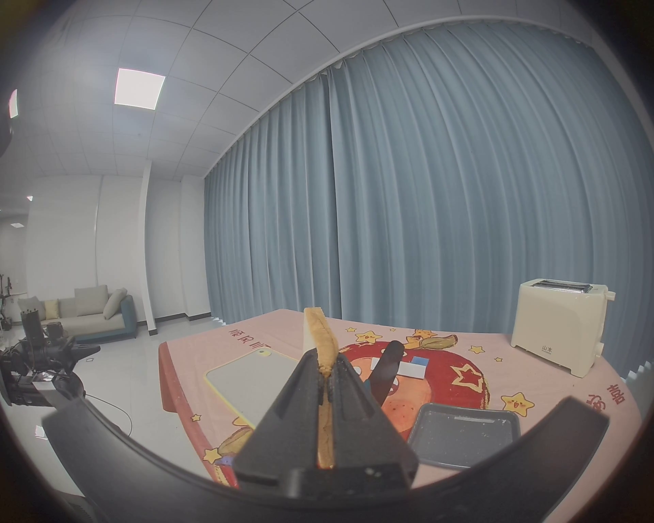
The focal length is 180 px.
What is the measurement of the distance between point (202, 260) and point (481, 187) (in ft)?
13.278

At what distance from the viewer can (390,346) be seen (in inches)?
12.55

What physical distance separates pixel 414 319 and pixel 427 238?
0.483m

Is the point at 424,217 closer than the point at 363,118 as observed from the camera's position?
Yes

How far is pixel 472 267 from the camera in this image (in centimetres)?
75.9

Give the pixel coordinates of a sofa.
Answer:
[89,310]

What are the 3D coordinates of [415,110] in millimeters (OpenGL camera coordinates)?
(579, 971, -846)

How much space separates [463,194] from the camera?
2.512 feet

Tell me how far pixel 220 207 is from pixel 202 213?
0.984m

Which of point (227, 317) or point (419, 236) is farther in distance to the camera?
point (227, 317)

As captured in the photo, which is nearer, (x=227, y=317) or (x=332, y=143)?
(x=332, y=143)

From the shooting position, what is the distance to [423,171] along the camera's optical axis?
2.862 ft

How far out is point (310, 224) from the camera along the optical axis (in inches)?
53.45

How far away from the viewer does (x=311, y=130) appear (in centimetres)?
135.5

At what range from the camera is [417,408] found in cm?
21.7

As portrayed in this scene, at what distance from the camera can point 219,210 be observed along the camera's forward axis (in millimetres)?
2546

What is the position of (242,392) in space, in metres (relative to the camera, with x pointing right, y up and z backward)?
(-0.165, -0.260, -0.280)

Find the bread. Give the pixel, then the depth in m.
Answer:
(320, 341), 0.095 m

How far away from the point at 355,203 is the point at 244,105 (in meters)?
1.947
